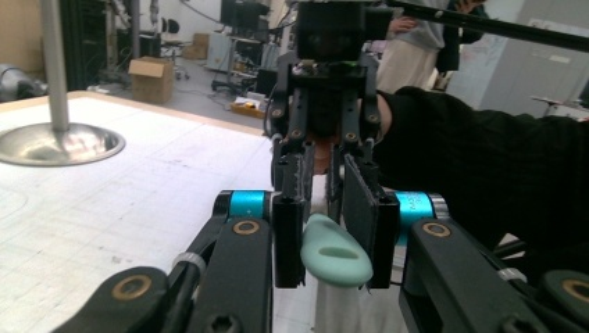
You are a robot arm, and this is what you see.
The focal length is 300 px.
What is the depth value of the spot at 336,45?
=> I'd estimate 18.8 cm.
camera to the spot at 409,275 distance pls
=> Roughly 7.6 cm.
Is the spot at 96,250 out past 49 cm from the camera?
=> Nope
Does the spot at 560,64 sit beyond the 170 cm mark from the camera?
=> Yep
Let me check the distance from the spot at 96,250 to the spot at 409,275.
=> The distance is about 25.5 cm.
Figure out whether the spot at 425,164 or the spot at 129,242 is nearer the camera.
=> The spot at 129,242 is nearer the lens.
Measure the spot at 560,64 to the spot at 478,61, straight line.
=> ~98.1 cm
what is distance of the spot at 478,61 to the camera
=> The spot at 478,61 sits about 449.6 cm away.
